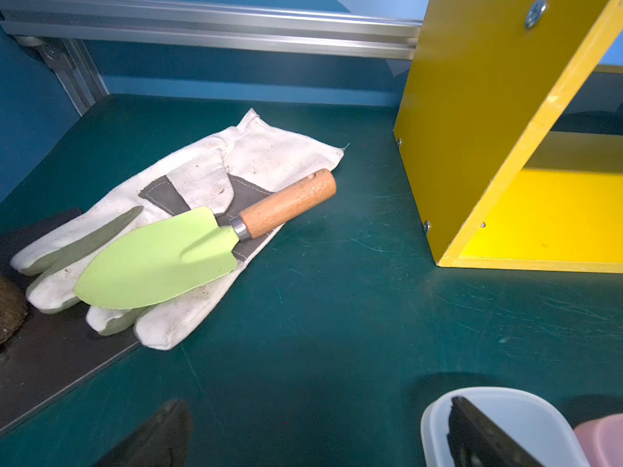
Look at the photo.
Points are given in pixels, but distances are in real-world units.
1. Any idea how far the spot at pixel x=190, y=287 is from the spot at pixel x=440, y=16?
28.2 cm
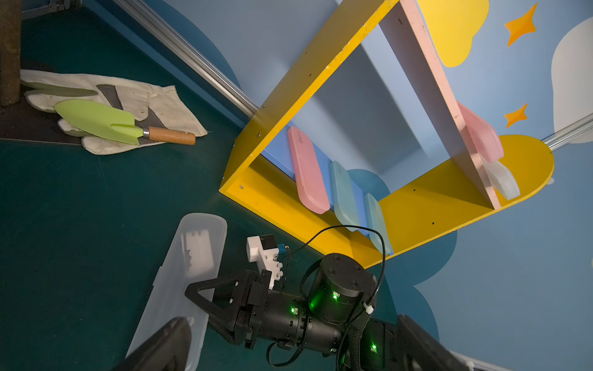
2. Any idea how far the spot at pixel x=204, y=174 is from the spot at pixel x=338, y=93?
41.6 cm
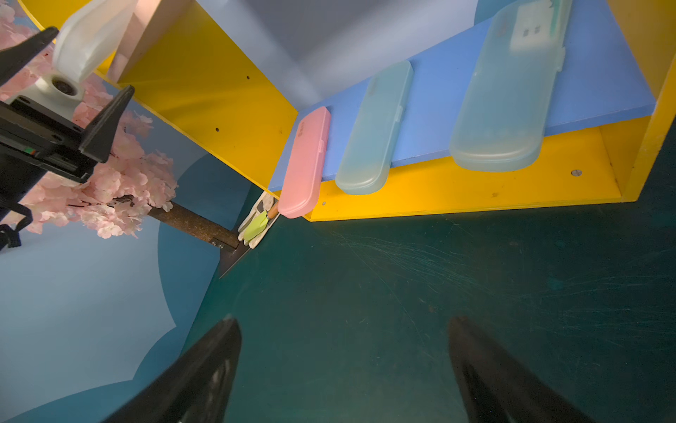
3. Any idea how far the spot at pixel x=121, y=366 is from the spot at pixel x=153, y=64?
67.9 cm
